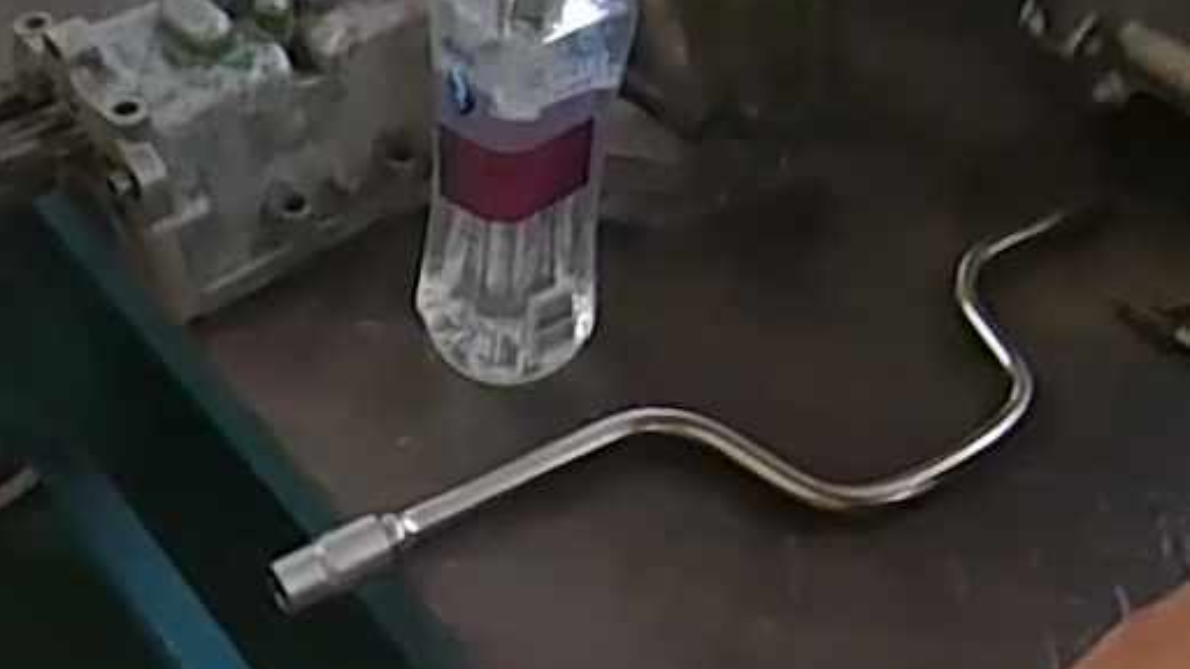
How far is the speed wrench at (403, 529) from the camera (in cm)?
52.4
